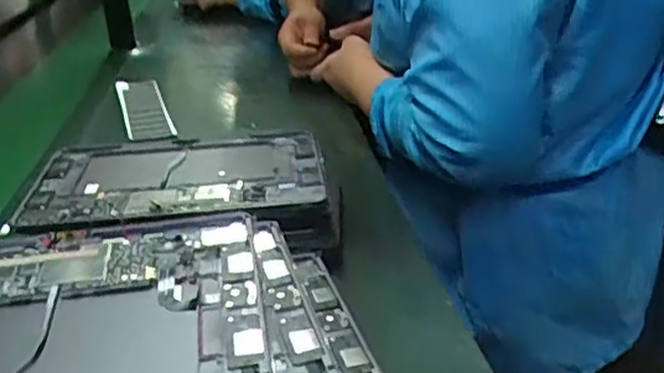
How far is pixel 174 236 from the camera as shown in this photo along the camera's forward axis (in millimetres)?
454

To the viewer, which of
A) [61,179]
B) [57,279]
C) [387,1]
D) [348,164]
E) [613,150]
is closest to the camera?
[57,279]

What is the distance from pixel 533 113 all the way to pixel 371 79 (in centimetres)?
31.5

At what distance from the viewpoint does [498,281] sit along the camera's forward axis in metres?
0.922

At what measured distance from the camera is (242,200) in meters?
0.596

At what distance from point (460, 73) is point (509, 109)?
0.063 m

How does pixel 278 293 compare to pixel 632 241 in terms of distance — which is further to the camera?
pixel 632 241

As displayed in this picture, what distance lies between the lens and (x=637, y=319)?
950 millimetres

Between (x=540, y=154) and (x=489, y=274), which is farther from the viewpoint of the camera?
(x=489, y=274)

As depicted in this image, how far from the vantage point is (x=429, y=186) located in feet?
2.690

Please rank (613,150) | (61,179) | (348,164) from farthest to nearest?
(348,164) → (613,150) → (61,179)

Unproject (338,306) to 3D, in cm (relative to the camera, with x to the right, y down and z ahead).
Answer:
(0.5, 8.3, 48.9)

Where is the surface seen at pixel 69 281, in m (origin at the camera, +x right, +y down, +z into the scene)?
(-0.155, 0.057, 0.413)

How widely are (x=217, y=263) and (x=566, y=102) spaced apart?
0.476 metres

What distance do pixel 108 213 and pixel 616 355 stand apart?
2.405 ft

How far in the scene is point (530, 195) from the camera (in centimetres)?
83.1

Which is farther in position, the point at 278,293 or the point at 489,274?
the point at 489,274

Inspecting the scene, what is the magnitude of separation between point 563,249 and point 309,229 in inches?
17.80

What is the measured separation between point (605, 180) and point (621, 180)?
0.086ft

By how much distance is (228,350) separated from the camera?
36.0 cm

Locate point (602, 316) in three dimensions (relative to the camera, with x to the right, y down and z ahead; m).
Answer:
(0.363, 0.174, 0.956)

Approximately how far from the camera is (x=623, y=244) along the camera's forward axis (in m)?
0.904

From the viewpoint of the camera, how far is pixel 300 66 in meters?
1.139
